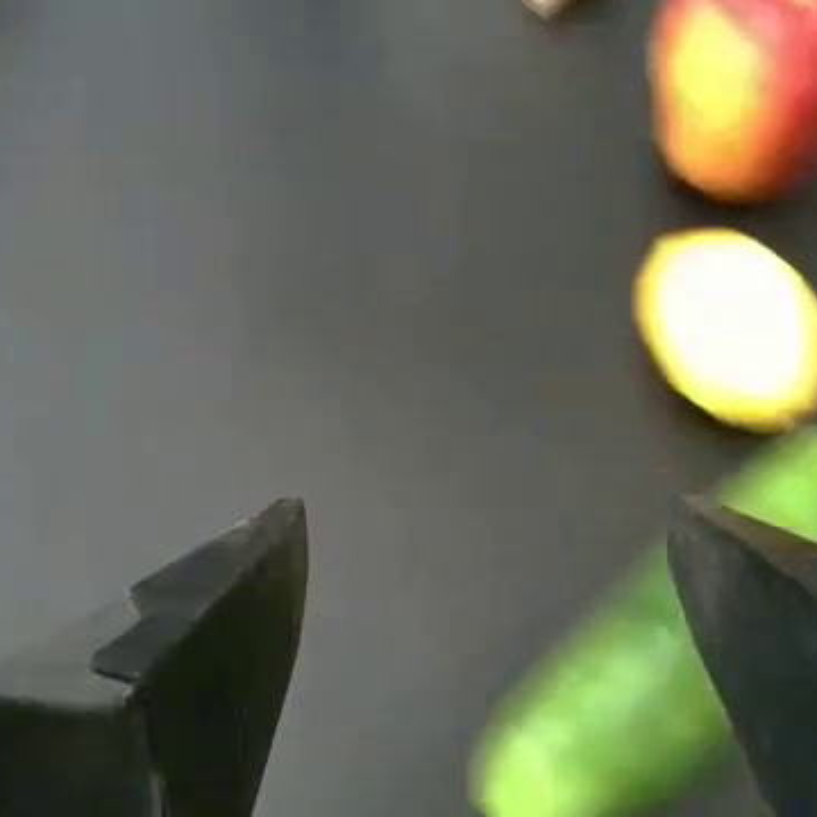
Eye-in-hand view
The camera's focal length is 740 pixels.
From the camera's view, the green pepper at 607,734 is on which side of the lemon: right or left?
Left

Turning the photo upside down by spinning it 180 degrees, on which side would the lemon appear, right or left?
Left

